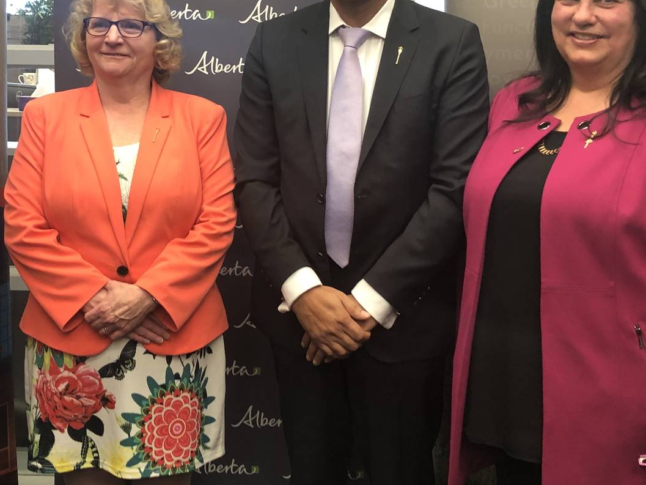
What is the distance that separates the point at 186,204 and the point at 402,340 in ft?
1.95

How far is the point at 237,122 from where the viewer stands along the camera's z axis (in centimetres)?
190

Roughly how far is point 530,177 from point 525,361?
0.37m

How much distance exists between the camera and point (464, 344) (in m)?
1.69

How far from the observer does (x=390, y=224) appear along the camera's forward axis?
180cm

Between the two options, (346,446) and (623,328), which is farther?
(346,446)

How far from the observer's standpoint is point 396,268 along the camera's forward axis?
1737 millimetres

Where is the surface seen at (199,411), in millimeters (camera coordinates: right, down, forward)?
(-303, 407, 1892)

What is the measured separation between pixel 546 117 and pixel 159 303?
0.93 meters

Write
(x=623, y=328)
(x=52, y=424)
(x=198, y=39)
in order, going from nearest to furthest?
(x=623, y=328) < (x=52, y=424) < (x=198, y=39)

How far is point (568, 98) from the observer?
165cm

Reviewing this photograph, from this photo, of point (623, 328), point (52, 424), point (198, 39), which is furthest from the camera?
point (198, 39)

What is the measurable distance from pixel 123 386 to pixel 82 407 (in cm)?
11

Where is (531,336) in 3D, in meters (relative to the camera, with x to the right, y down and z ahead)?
(0.41, 0.18, 1.61)

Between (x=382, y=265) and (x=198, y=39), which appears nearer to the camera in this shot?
(x=382, y=265)

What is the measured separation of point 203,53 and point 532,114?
110cm

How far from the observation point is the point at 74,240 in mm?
1779

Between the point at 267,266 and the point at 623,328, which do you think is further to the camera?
the point at 267,266

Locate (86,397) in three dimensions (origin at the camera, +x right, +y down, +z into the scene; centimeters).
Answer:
(-55, 36, 178)

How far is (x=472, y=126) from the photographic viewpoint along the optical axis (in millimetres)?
1770

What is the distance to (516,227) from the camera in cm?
158

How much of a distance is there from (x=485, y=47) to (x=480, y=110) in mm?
439

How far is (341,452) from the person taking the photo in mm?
1955
